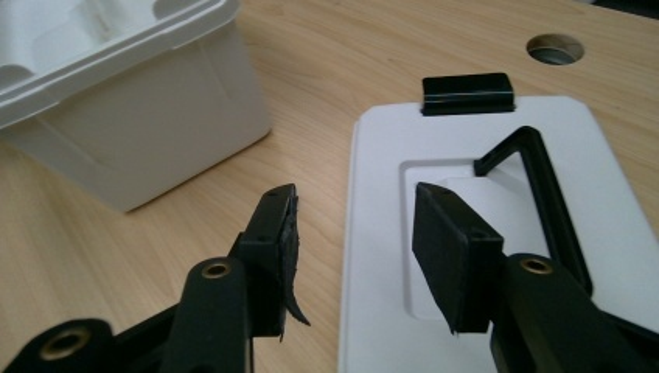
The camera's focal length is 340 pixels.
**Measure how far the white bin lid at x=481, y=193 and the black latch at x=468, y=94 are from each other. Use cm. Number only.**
8.1

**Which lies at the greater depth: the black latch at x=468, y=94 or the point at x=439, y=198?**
black latch at x=468, y=94

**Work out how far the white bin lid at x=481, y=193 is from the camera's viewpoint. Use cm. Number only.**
22.6

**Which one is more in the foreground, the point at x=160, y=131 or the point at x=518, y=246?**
point at x=518, y=246

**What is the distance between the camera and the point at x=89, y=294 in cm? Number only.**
25.4

